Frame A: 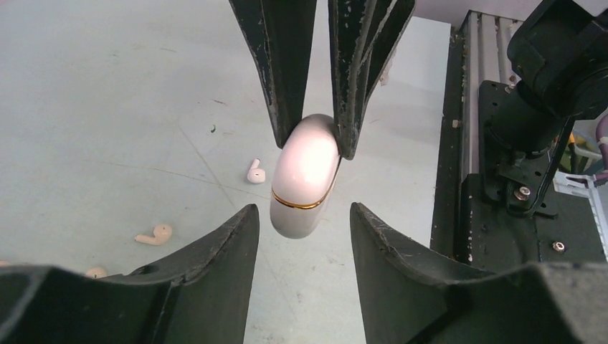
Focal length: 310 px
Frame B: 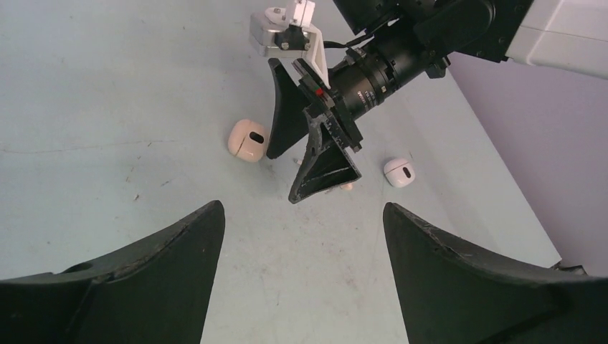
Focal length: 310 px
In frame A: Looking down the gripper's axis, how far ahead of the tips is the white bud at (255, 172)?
120 millimetres or so.

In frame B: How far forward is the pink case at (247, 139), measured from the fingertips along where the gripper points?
181 millimetres more.

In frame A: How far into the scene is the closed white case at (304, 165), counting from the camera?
I'd estimate 118 millimetres.

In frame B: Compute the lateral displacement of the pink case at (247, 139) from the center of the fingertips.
Approximately 66 millimetres left.

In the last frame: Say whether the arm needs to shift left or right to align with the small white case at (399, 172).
That's right.

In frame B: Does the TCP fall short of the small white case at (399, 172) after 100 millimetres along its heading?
Yes

